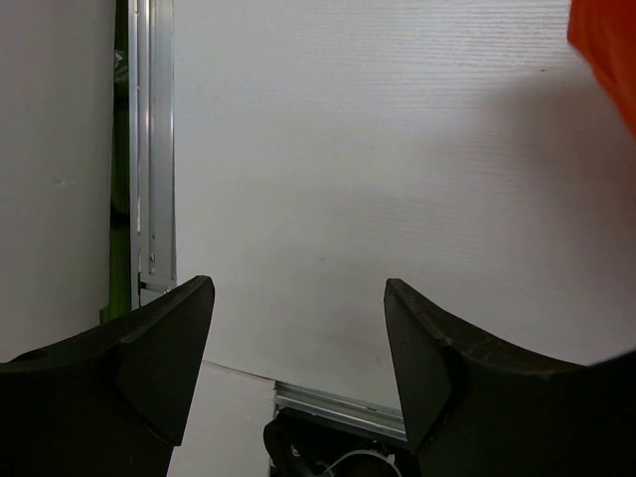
- Of the two, pixel 148,128 and pixel 513,423, which one is farther back?
[A] pixel 148,128 [B] pixel 513,423
- A
- what depth is pixel 44,41 at
[A] 0.35 metres [B] 0.20 metres
- A
- Which of pixel 90,270 or pixel 287,31 is the shorter distance from the camera?
[A] pixel 90,270 [B] pixel 287,31
- B
- How far away does pixel 344,420 sit from the point where this was shot?
[A] 0.09 metres [B] 0.19 metres [C] 0.38 metres
- C
- For this image, determine the depth of pixel 268,437.
[A] 0.40 metres [B] 0.78 metres
- A
